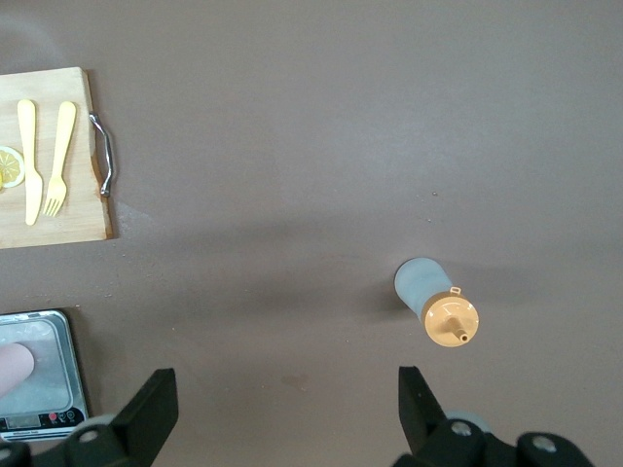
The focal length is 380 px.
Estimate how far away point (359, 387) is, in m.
0.56
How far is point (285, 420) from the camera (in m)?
0.57
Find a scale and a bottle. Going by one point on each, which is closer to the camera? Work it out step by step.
Scale: at (44, 409), depth ~ 55.7 cm
Bottle: at (449, 316), depth ~ 37.3 cm
Comparison: 37.3 < 55.7
Closer to the camera: bottle
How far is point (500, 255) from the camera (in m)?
0.52
